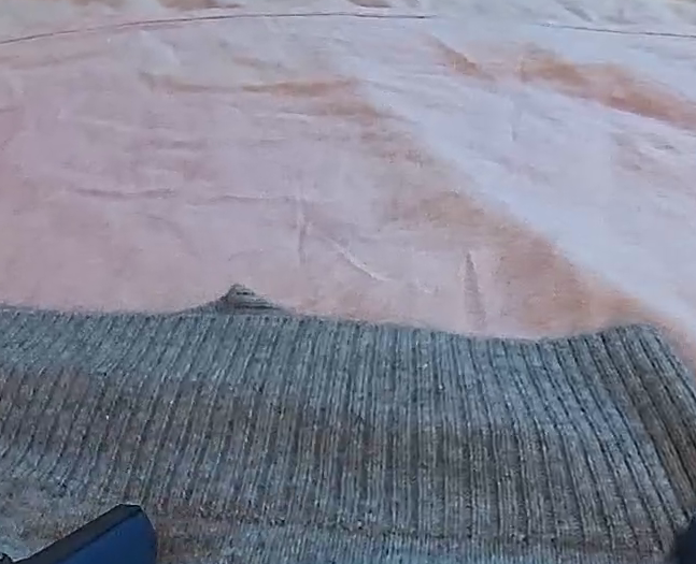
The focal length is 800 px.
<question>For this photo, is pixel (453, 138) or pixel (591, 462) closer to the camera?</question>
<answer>pixel (591, 462)</answer>
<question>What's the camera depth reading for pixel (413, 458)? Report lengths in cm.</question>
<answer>14.8 cm</answer>
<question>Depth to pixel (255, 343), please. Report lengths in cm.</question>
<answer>17.9 cm</answer>
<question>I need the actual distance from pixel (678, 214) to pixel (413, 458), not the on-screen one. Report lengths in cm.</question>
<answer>12.9 cm</answer>
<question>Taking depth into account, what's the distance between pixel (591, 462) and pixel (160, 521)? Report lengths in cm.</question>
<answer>8.1 cm</answer>
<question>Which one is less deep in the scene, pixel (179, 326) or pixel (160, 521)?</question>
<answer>pixel (160, 521)</answer>
